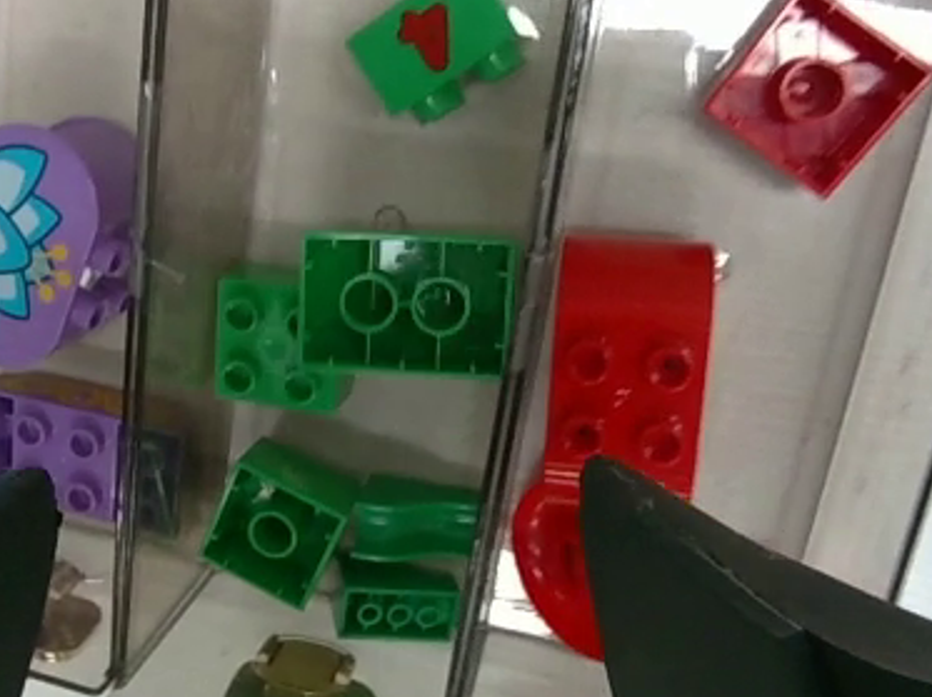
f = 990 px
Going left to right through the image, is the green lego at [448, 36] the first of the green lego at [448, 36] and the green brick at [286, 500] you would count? no
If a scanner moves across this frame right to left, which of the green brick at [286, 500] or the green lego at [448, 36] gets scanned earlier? the green lego
